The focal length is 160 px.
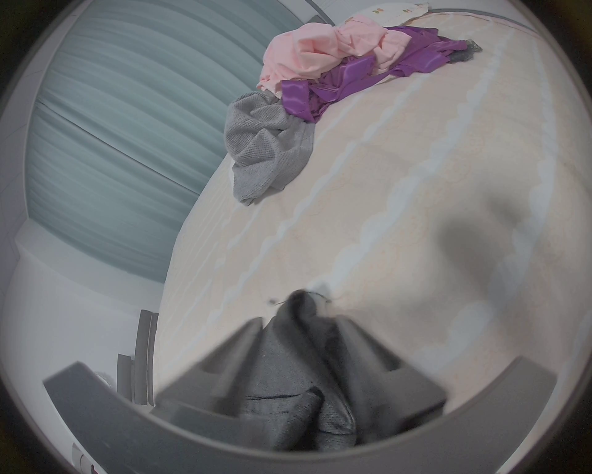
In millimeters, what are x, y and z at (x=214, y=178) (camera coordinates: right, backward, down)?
(-447, -797, -321)

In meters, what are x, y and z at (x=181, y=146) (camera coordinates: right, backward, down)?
(-0.933, -1.027, -0.738)

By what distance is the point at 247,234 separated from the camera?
221 mm

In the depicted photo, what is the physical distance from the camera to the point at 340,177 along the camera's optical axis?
0.142 m

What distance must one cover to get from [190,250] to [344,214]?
570 millimetres

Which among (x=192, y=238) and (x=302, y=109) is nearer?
(x=302, y=109)

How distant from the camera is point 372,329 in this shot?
0.258ft

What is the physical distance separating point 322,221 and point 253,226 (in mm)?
115

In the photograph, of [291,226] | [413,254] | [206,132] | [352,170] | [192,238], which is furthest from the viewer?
[206,132]

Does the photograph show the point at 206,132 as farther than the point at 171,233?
No

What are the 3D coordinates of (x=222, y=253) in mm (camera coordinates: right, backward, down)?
(-128, -264, 28)

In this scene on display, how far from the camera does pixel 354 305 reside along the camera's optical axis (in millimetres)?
91

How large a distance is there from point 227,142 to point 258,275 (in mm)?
190

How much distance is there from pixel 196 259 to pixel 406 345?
1.520ft

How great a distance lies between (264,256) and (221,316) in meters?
0.108

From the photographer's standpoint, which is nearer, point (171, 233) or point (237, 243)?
point (237, 243)

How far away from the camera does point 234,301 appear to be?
0.181 m

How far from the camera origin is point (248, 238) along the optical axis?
0.215m

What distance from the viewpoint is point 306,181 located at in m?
0.177

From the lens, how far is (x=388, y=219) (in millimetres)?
96

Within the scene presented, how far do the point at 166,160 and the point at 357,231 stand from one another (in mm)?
1614

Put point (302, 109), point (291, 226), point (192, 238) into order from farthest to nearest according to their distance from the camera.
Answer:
1. point (192, 238)
2. point (302, 109)
3. point (291, 226)

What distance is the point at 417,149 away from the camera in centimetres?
9.6
